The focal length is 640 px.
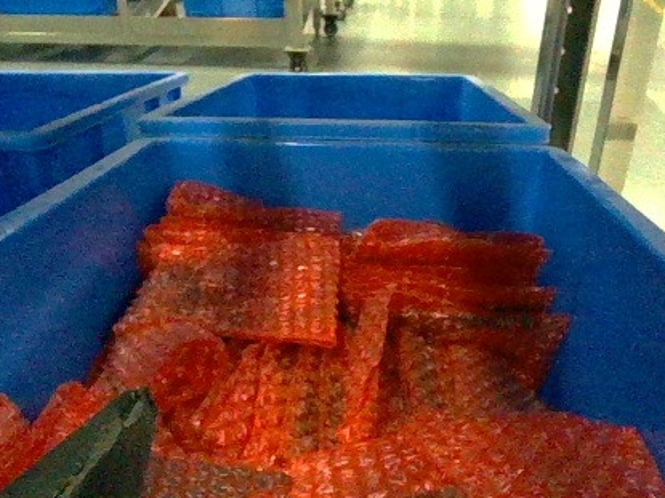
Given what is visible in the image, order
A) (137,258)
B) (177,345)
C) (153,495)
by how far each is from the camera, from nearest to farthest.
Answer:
(153,495)
(177,345)
(137,258)

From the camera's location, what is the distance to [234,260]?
0.450m

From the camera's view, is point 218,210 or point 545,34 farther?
point 545,34

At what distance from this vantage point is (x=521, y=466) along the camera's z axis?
0.247m

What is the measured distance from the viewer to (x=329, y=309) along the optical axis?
0.395m

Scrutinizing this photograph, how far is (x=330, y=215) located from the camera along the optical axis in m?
0.507

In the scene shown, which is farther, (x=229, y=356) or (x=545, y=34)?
(x=545, y=34)

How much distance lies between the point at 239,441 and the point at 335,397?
6.2 centimetres

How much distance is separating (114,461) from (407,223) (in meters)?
0.381

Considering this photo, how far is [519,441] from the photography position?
26.4 cm

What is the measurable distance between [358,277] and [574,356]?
150 mm

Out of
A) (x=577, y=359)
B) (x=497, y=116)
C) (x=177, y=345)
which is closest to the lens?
(x=177, y=345)

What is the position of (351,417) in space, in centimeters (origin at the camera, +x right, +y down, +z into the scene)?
(0.9, 8.0, 30.2)

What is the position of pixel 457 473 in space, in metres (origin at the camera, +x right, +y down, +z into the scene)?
(0.049, 0.088, 0.248)

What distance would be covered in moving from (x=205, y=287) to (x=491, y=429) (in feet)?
0.723

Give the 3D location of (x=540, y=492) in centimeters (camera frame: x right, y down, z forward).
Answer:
(7.7, 9.1, 23.4)

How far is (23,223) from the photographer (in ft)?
1.106

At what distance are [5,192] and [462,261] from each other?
390 mm

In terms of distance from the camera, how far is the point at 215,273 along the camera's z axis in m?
0.439

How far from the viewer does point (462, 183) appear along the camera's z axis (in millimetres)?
532

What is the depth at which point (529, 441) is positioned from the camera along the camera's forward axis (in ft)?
0.865

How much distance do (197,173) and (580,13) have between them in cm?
48.4
